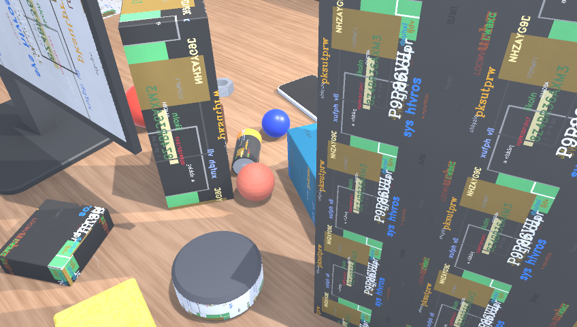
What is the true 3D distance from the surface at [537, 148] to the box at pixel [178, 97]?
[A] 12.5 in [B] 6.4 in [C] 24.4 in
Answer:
[A] 12.5 in
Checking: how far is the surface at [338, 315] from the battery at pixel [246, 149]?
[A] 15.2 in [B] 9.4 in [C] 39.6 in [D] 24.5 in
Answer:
[B] 9.4 in
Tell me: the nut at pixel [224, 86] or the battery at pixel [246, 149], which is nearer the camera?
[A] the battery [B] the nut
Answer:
[A] the battery
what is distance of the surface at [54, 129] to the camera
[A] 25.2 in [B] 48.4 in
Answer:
[A] 25.2 in
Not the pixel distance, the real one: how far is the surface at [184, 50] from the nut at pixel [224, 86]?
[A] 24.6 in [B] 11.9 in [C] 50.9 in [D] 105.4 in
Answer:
[B] 11.9 in
